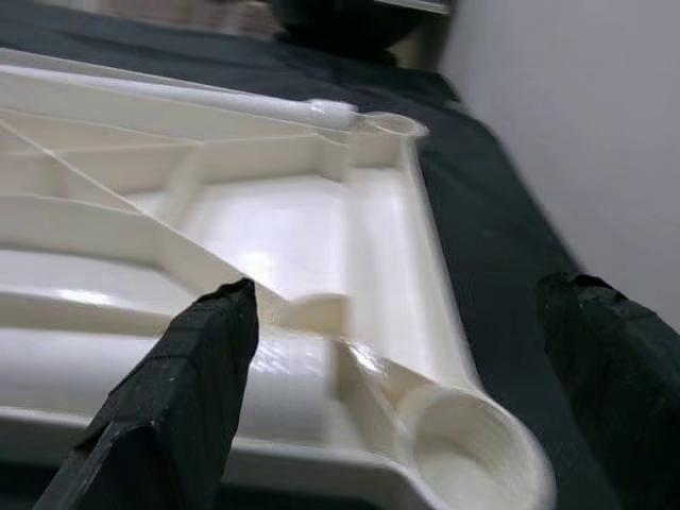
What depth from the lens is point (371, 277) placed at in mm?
256

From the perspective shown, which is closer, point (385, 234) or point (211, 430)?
point (211, 430)

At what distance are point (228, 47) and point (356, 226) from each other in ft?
2.101

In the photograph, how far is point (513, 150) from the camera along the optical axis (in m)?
0.501

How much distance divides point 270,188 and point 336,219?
0.058 meters

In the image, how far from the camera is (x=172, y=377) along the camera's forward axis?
66 millimetres

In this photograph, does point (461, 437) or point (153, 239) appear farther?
point (153, 239)

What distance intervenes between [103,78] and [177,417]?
0.409 meters

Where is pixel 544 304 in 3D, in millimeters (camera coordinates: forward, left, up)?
(100, -48, -12)

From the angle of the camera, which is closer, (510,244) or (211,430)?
(211,430)

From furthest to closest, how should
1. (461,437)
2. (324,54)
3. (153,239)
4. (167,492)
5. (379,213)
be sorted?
(324,54) → (379,213) → (153,239) → (461,437) → (167,492)

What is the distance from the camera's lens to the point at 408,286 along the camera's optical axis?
25.4 cm

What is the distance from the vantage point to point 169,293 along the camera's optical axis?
21.6 cm

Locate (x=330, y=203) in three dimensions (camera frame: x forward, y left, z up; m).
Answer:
(0.327, 0.009, 0.037)

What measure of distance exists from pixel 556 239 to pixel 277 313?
27.5 cm

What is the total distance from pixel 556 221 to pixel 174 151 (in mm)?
345

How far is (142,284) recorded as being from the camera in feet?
0.717

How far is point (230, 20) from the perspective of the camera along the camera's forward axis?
3.430ft

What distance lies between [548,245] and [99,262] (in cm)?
32.5

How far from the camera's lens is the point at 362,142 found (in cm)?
36.5

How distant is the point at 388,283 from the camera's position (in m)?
0.253

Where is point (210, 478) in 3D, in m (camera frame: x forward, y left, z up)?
(0.075, 0.023, -0.040)

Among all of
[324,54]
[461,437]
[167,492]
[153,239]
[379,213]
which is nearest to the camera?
[167,492]
